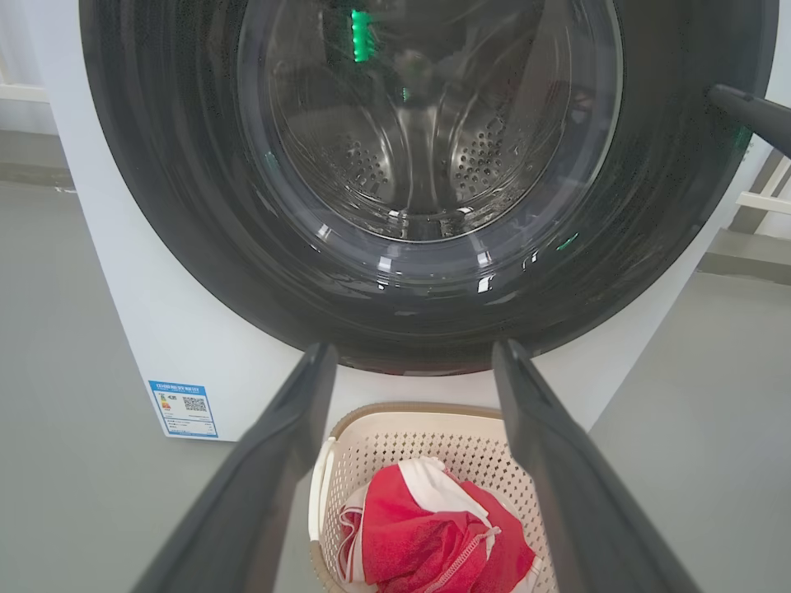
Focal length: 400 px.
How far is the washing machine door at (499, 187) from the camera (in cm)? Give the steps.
True size ≈ 49.3 cm
Endpoints: (128, 187), (725, 187)
Size in the image = 725 - 128 = 597 px
Depth = focal length · true size / size in the image = 400 · 49.3 / 597 = 33.0 cm
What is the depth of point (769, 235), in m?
1.669
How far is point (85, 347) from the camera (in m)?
0.722
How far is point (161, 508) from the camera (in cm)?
52.1
